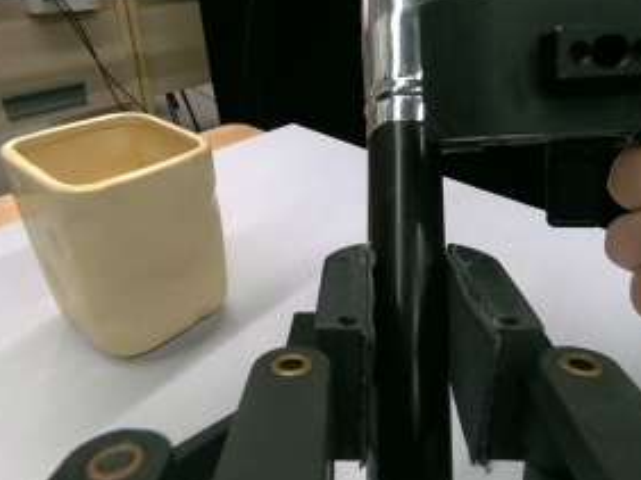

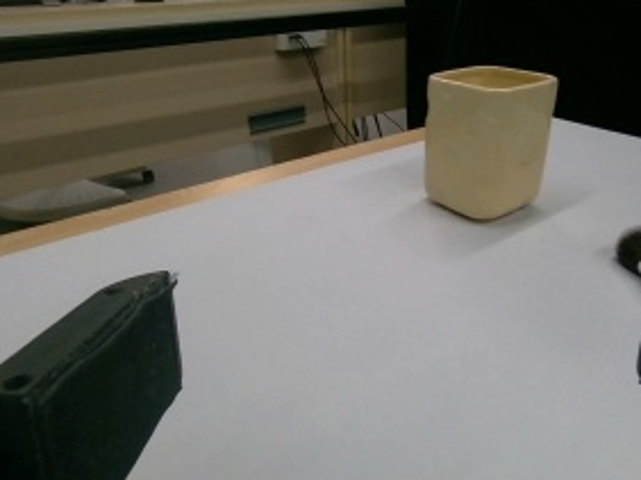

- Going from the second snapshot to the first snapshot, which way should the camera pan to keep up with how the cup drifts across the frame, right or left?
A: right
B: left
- B
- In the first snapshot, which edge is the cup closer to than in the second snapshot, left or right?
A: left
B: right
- A
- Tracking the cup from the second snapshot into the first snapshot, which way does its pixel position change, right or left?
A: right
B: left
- B
